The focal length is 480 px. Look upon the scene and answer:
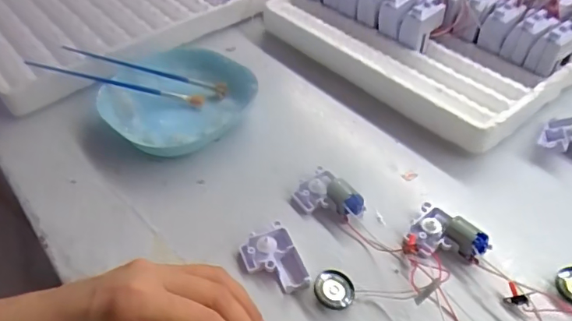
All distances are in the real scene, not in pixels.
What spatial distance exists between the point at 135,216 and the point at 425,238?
213mm

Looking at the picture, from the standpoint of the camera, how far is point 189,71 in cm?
47.3

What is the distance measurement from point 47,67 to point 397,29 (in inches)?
13.48

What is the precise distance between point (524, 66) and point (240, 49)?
28.3 cm

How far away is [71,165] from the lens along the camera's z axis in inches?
15.80

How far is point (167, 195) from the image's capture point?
0.38 m

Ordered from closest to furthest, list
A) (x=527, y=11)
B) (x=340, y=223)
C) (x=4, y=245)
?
(x=340, y=223) → (x=527, y=11) → (x=4, y=245)

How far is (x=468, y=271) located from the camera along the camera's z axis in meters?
0.33

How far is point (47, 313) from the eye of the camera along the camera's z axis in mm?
267

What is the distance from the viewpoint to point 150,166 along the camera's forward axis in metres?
0.40

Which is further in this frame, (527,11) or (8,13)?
(8,13)

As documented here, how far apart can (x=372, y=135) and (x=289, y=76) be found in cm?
11.6

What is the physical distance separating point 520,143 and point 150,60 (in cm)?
34.5

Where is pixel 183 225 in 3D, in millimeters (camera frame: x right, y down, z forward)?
(-76, 48, 357)

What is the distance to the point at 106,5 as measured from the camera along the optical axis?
562 millimetres

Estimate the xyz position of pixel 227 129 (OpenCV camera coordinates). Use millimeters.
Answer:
(-51, -27, 419)

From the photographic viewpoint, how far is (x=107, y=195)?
382 mm

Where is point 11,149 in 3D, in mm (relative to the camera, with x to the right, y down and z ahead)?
(-240, -9, 414)

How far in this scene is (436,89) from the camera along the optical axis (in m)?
0.43

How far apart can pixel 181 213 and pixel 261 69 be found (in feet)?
0.67

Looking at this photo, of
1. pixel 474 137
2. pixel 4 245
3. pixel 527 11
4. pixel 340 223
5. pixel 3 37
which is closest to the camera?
pixel 340 223

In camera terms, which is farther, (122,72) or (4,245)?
(4,245)

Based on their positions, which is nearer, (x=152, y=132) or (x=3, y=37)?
(x=152, y=132)
